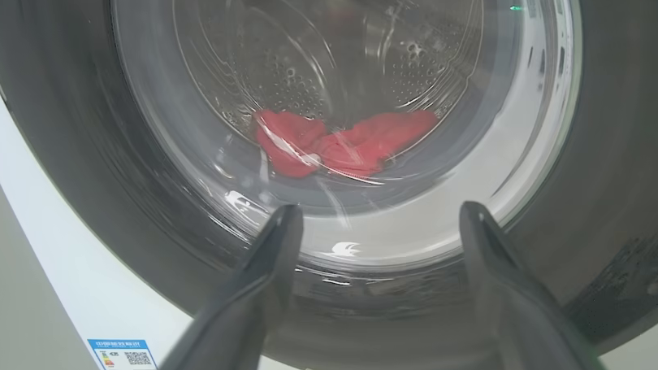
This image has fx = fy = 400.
(1) How far is the spot at pixel [16, 264] from me, looking through this camera?
Solution: 80 centimetres
(2) Work out which of the spot at pixel [10, 285] and the spot at pixel [153, 11] is closer to the camera.
Solution: the spot at pixel [153, 11]
(3) Checking: how far is the spot at pixel [41, 199] from my camera right now?
Solution: 38 centimetres
(4) Okay, the spot at pixel [159, 21] versus the spot at pixel [44, 338]: which one's closer to the camera?
Solution: the spot at pixel [159, 21]
(5) How far does the spot at pixel [80, 26] lie from the point of view of this shot?
Solution: 28 centimetres
